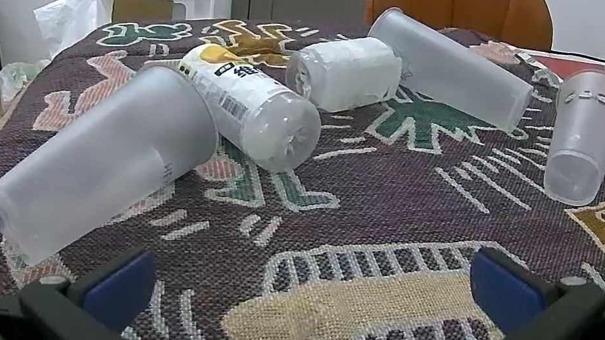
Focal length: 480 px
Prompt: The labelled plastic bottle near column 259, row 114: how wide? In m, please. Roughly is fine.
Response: 0.06 metres

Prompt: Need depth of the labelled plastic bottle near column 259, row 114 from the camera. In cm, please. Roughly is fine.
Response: 34 centimetres

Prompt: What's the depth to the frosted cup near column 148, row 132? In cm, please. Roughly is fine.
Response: 29 centimetres

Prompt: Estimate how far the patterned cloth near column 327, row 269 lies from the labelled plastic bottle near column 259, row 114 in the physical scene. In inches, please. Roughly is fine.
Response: 5 inches

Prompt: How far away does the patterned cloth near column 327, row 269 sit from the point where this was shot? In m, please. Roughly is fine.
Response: 0.28 metres

